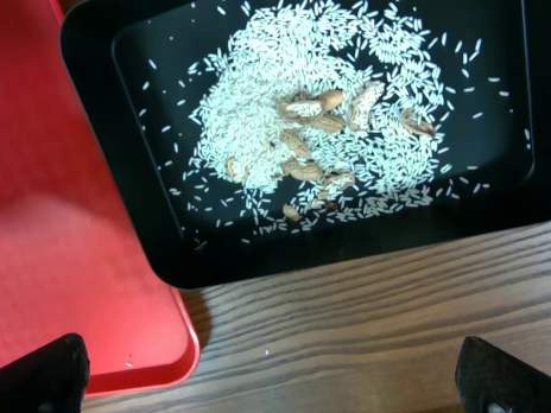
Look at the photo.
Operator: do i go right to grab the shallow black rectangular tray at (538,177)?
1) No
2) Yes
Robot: 2
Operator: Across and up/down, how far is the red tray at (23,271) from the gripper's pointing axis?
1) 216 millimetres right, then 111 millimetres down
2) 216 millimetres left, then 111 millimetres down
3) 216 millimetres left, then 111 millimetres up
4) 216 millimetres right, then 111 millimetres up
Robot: 2
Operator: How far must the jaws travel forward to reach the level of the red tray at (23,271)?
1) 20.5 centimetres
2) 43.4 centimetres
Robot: 1
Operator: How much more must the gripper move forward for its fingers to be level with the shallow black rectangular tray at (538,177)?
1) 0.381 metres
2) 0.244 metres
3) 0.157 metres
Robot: 3
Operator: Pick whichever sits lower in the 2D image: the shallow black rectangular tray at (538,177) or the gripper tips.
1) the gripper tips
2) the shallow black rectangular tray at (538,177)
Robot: 1
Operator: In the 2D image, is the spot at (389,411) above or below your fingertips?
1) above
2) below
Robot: 2
